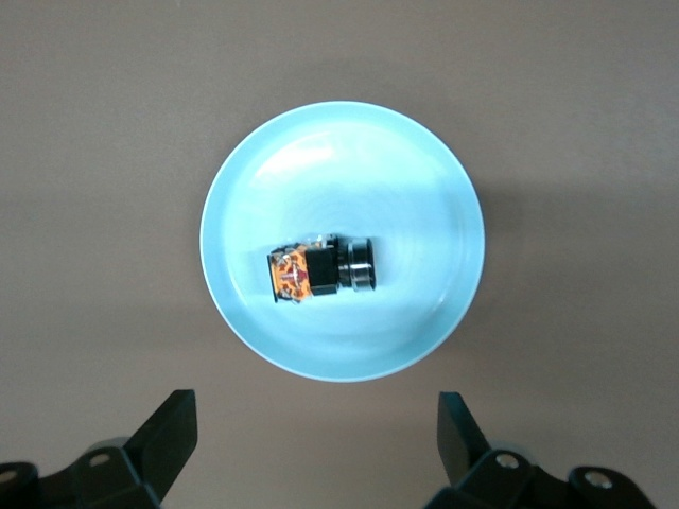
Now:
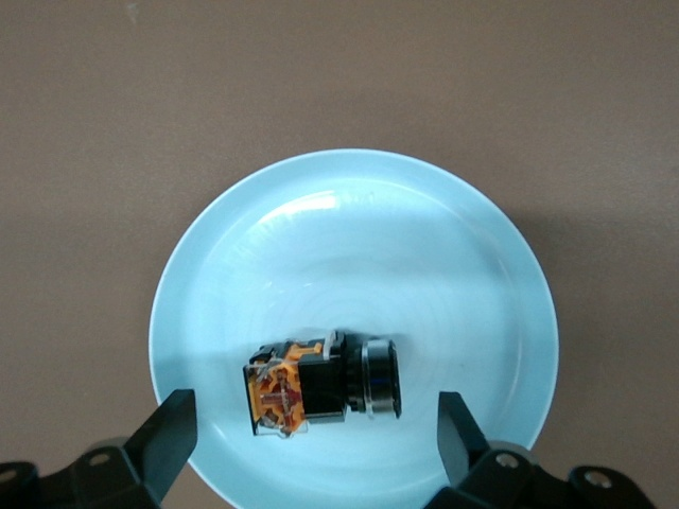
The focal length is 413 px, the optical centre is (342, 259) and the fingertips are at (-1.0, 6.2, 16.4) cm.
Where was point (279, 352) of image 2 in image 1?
[291, 247]
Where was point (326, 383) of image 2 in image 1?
[324, 265]
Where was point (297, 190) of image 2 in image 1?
[303, 132]
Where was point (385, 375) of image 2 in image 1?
[364, 261]
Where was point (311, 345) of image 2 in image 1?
[313, 243]
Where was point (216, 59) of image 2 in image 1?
[241, 35]
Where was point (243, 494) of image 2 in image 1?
[267, 345]
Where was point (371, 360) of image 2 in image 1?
[355, 250]
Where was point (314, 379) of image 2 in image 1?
[316, 262]
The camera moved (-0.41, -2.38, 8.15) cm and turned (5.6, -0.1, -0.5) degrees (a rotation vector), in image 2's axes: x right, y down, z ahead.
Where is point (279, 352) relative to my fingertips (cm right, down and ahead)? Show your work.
In image 1: (291, 247)
Lens distortion: small
Corrected for the turn = (291, 247) rotated by (-5.6, 0.1, 0.5) degrees = (292, 287)
Shift in y = 287 - 352 = -65 px
Pixels from centre = 287 - 259 = 28 px
Depth = (focal length × move down - pixels from centre × move ahead) / shift = (413 × (-2.38) - 28 × 8.15) / (-65) = (-982.94 - 228.2) / (-65) = -1211.14 / (-65) = 18.6 cm
Right of the camera = (x - centre x) × depth / focal length = (279 - 342) × 18.6 / 413 = -2.8 cm
Down from the camera = (y - centre y) × depth / focal length = (352 - 259) × 18.6 / 413 = 4.2 cm
Offset = (right, down, depth) - fingertips = (-2.8, 4.2, 18.6) - (-1.0, 6.2, 16.4) = (-1.8, -2.0, 2.2) cm
Between the fingers? no
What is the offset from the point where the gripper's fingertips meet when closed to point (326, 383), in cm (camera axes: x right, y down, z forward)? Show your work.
In image 1: (324, 265)
Lens distortion: small
Corrected for the turn = (324, 265) rotated by (-5.6, 0.1, 0.5) degrees = (324, 305)
Shift in y = 305 - 383 = -78 px
Pixels from centre = 305 - 259 = 46 px
Depth = (focal length × move down - pixels from centre × move ahead) / shift = (413 × (-2.38) - 46 × 8.15) / (-78) = (-982.94 - 374.9) / (-78) = -1357.84 / (-78) = 17.4 cm
Right of the camera = (x - centre x) × depth / focal length = (326 - 342) × 17.4 / 413 = -0.7 cm
Down from the camera = (y - centre y) × depth / focal length = (383 - 259) × 17.4 / 413 = 5.2 cm
Offset = (right, down, depth) - fingertips = (-0.7, 5.2, 17.4) - (-1.0, 6.2, 16.4) = (0.3, -1.0, 1.0) cm
Between the fingers? maybe
